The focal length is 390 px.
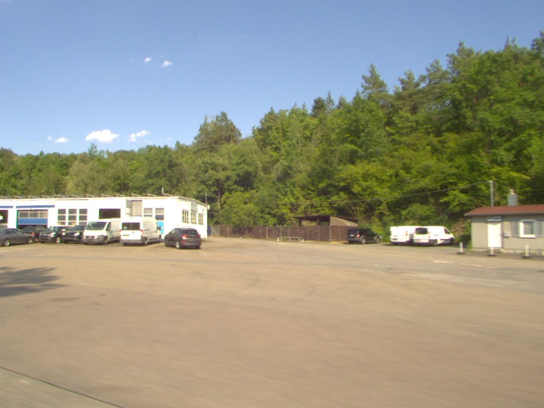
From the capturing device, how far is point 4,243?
29796 mm

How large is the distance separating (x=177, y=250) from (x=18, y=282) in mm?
17387

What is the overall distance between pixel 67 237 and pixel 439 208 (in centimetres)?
4032

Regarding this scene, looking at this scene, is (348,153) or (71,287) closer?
(71,287)

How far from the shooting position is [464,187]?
43417 mm

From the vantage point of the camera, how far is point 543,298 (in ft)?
42.5

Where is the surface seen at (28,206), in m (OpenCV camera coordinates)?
(-25.71, 0.24, 39.03)

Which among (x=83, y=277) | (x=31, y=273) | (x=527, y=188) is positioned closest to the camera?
(x=83, y=277)

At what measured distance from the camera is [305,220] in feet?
175

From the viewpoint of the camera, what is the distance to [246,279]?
47.0ft

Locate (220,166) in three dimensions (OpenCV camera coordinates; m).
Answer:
(-9.66, -6.62, 72.15)

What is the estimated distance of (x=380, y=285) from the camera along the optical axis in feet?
46.1

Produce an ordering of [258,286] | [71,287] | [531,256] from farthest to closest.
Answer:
[531,256] → [258,286] → [71,287]

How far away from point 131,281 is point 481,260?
24.5 metres

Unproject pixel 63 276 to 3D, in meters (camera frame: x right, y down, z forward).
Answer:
(-7.85, 2.62, 13.99)

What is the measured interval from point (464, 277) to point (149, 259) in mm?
15535

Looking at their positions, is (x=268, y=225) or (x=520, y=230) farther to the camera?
(x=268, y=225)

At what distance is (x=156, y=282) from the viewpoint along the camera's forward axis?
1302cm

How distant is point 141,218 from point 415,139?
38.6 metres

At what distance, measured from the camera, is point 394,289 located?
1310cm

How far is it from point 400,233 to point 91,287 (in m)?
34.9

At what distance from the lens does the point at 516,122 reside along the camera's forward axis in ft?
136

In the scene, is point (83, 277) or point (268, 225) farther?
point (268, 225)
